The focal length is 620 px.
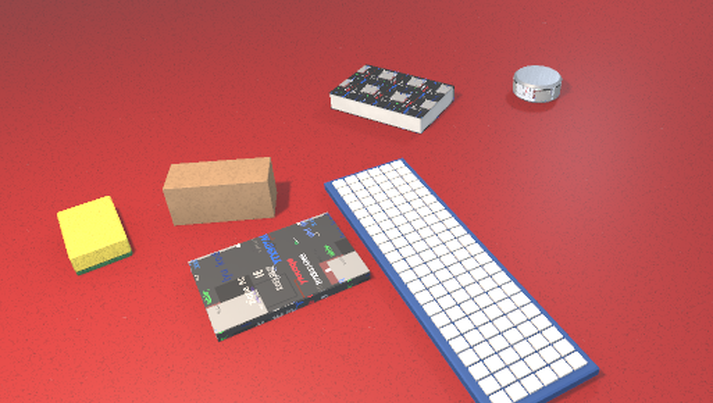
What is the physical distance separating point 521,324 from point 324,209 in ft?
1.082

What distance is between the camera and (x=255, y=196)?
84.6 cm

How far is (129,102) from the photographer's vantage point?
1.155 meters

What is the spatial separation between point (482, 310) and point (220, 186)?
0.379 meters

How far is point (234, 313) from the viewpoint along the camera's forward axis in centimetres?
72.3

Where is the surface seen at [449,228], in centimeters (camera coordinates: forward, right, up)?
(80.4, 12.3, -3.6)

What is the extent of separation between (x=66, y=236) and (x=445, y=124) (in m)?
0.586

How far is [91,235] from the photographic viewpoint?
820 mm

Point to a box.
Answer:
(221, 191)

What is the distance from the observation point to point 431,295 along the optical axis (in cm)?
72.0

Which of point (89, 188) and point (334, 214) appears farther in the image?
point (89, 188)

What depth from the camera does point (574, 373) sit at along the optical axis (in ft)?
2.046

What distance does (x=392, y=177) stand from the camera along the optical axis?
0.897m

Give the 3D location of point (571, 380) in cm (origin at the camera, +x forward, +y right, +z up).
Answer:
(61.8, 21.8, -18.1)

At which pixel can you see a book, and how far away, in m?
(275, 274), 0.766 m

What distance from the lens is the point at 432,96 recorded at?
3.423ft

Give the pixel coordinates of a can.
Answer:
(537, 84)

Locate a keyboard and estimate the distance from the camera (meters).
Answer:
(460, 293), 0.714 meters

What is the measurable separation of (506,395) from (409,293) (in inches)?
6.57
